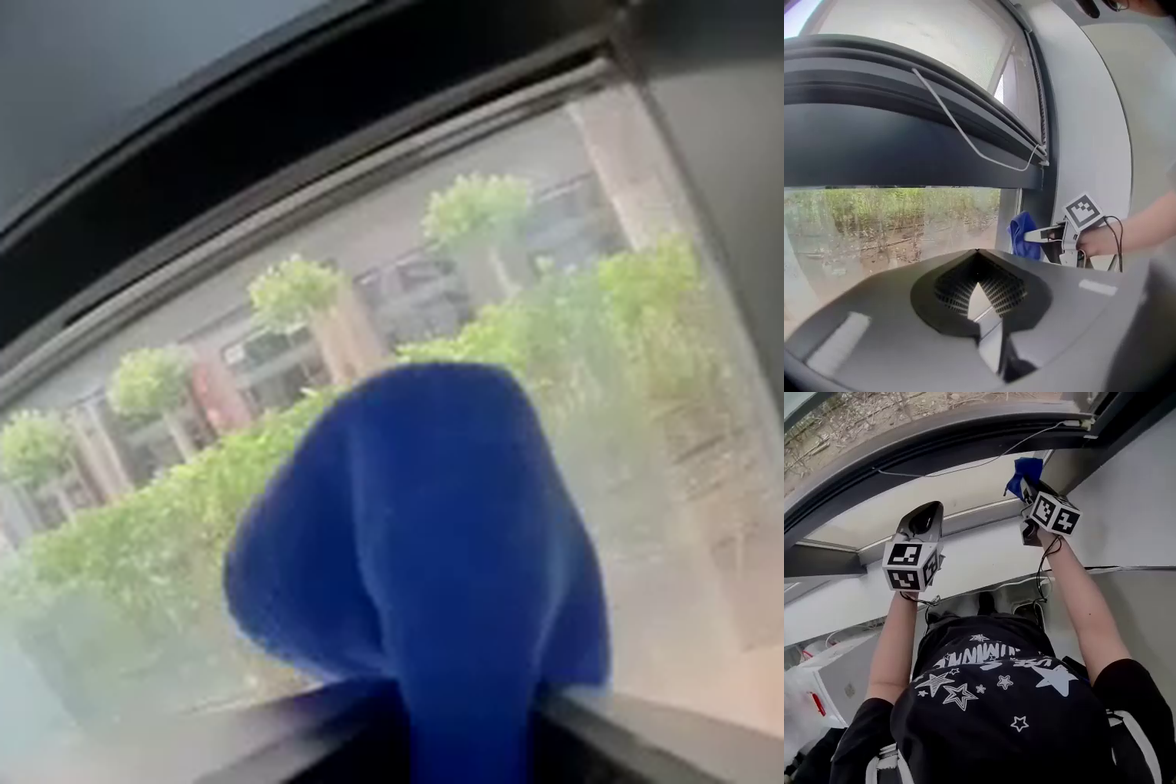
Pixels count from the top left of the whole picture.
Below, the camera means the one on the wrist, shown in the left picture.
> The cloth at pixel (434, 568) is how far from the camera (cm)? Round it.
9
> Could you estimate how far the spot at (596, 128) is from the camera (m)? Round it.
0.16
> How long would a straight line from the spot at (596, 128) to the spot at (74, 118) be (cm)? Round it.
15
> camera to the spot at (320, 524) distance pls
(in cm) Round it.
11
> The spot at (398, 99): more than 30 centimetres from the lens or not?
No.
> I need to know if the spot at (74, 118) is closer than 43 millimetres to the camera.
No.
